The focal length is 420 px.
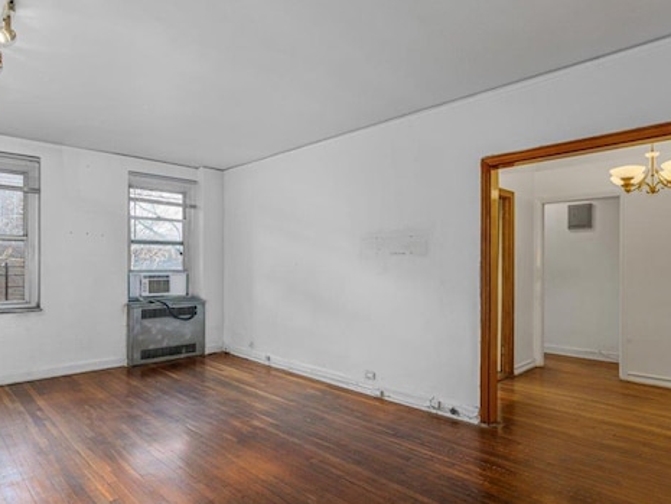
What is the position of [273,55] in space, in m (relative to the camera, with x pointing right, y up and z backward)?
(-0.41, 1.28, -2.81)

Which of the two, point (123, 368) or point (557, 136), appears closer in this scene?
point (557, 136)

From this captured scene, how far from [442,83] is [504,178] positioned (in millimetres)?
2051

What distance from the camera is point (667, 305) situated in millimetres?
4536

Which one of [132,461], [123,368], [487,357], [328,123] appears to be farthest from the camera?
[123,368]

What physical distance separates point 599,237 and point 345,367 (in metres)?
4.21

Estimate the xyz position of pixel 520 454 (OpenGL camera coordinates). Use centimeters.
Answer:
(126, -138, -281)

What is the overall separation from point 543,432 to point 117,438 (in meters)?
3.24

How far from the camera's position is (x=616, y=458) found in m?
2.75

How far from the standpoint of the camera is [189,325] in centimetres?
572

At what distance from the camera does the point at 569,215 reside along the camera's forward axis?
6256 mm

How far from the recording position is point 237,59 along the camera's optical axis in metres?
2.87

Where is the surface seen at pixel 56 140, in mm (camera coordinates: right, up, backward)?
(-3137, 1239, -4710)

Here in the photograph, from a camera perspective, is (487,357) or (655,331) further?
(655,331)

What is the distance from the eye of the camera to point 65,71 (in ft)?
9.83

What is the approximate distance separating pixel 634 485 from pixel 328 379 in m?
2.82

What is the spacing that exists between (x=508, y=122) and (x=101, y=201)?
4633 millimetres

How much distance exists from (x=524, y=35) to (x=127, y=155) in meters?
4.69

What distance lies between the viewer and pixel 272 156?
5.42 m

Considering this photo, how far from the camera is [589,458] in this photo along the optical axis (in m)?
2.76

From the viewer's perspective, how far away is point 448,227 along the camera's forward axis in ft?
11.8

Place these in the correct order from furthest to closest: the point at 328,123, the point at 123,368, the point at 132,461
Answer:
the point at 123,368, the point at 328,123, the point at 132,461

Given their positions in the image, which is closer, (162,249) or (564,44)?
(564,44)
